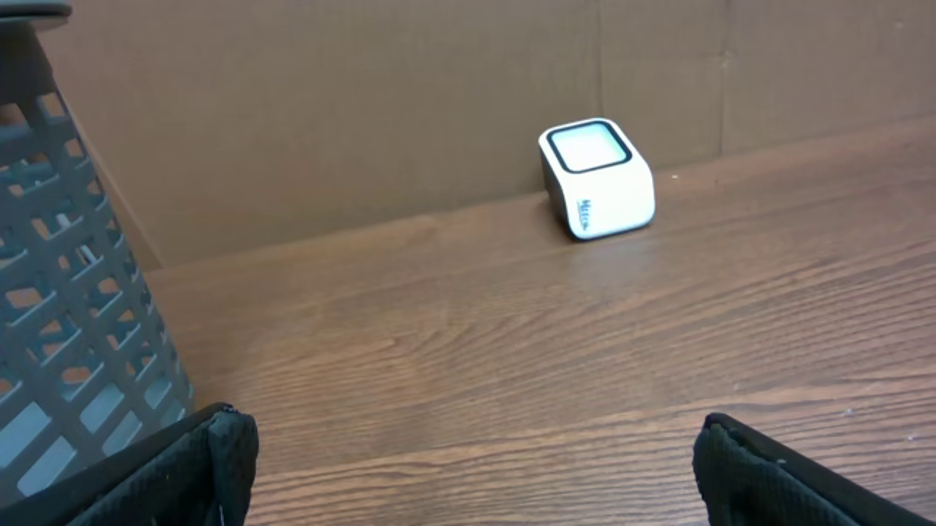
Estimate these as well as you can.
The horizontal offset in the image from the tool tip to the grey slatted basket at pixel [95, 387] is 0.193 m to the left.
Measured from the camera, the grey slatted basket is 0.244 m away.
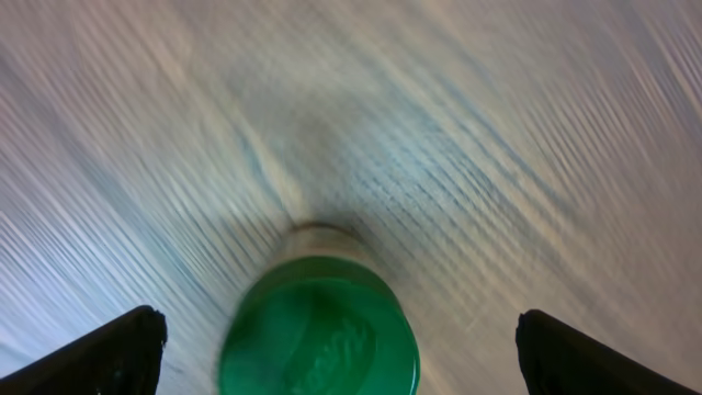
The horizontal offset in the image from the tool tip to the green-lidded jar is 0.008 m to the left.
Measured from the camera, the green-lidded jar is 0.107 m away.
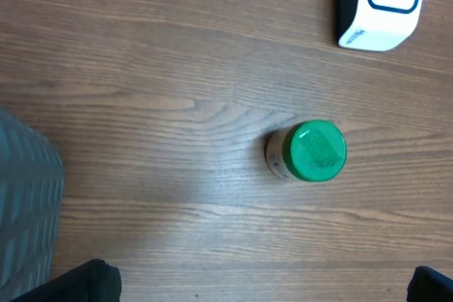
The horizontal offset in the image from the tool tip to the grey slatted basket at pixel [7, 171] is 0.142 m to the left.
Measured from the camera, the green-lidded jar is 0.321 m away.
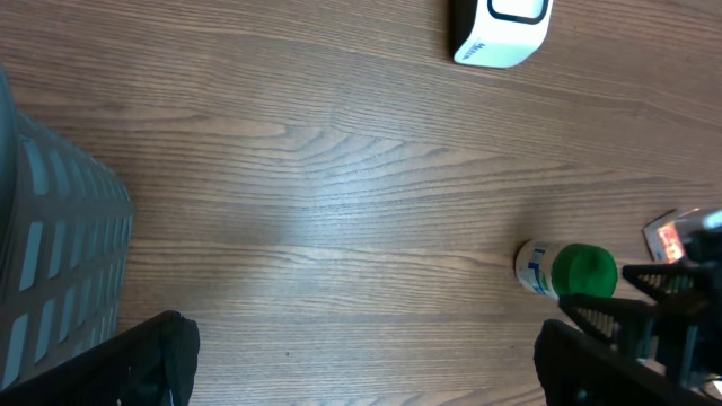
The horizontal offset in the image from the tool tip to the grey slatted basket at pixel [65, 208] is 0.142 m to the left.
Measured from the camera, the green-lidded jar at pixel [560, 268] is 0.380 m away.
